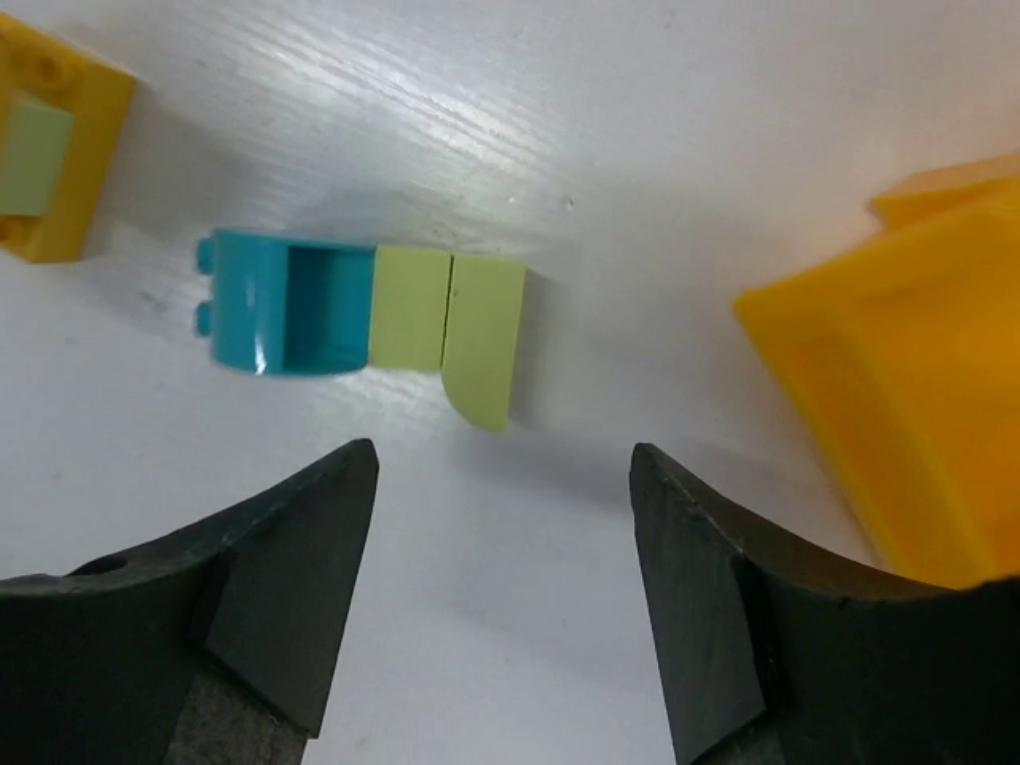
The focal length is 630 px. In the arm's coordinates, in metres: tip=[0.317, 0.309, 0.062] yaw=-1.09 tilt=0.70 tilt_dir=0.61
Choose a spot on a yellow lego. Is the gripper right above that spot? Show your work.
Yellow lego: at (43, 67)
Spot straight below the gripper: (525, 408)
Error right in the image ≈ -0.129 m
Error up in the image ≈ 0.099 m
Image right, in the arm's axes = (cos(yaw), sin(yaw)) = (cos(-1.09), sin(-1.09)) = (0.462, -0.887)
Image up, in the arm's axes = (-sin(yaw), cos(yaw)) = (0.887, 0.462)
Move = error right × image right + error up × image up = -0.129 × (0.462, -0.887) + 0.099 × (0.887, 0.462) = (0.028, 0.160) m
Target = tip + move = (0.317, 0.309) + (0.028, 0.160) = (0.345, 0.469) m
Distance to move = √(0.028² + 0.160²) = 0.162 m
Lined up (within 0.02 m)? 0.162 ≥ 0.02, so no
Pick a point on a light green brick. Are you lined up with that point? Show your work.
Light green brick: at (37, 136)
Spot straight below the gripper: (525, 408)
Error right in the image ≈ -0.128 m
Error up in the image ≈ 0.080 m
Image right, in the arm's axes = (cos(yaw), sin(yaw)) = (cos(-1.09), sin(-1.09)) = (0.462, -0.887)
Image up, in the arm's axes = (-sin(yaw), cos(yaw)) = (0.887, 0.462)
Move = error right × image right + error up × image up = -0.128 × (0.462, -0.887) + 0.080 × (0.887, 0.462) = (0.012, 0.150) m
Target = tip + move = (0.317, 0.309) + (0.012, 0.150) = (0.329, 0.459) m
Distance to move = √(0.012² + 0.150²) = 0.150 m
Lined up (within 0.02 m)? 0.150 ≥ 0.02, so no
